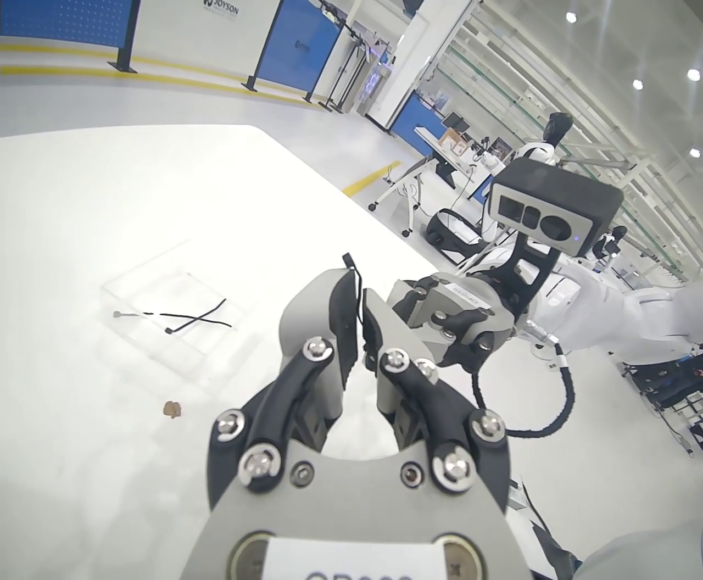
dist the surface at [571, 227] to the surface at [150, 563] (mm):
313
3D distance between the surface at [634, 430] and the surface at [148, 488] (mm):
3988
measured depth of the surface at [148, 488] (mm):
160
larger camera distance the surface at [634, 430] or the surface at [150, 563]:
surface at [634, 430]
